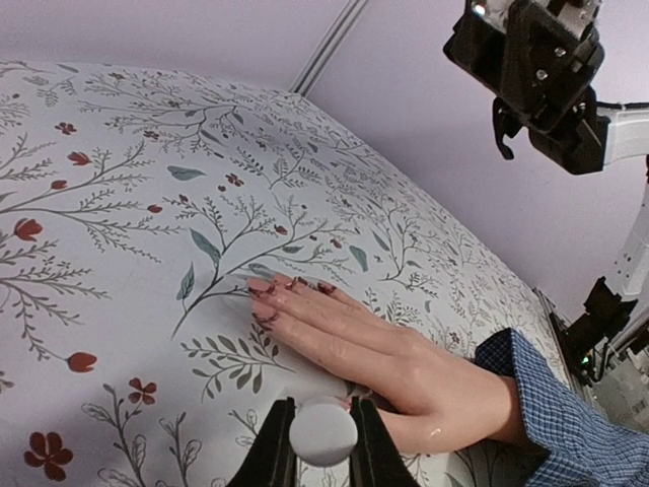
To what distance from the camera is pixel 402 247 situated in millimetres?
376

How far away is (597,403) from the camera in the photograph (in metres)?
0.387

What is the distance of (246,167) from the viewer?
0.304 metres

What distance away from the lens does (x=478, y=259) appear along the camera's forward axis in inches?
21.58

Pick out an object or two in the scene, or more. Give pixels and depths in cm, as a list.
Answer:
- white round brush cap (322, 433): 7.2 cm

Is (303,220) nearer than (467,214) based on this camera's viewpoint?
Yes

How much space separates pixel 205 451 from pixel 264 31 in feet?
2.073

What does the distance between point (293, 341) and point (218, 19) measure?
0.495 meters

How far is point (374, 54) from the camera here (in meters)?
0.712

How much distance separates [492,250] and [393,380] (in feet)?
2.176

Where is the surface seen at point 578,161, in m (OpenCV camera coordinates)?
(0.246, -0.074, 0.263)

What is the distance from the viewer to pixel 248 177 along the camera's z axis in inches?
11.61

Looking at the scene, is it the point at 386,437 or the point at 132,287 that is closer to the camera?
the point at 386,437

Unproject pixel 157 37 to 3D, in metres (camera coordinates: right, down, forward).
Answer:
(-0.219, -0.269, 0.372)

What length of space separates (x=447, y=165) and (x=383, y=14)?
382 millimetres

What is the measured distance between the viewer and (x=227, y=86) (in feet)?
1.567

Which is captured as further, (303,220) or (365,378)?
(303,220)

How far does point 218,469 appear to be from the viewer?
105 mm
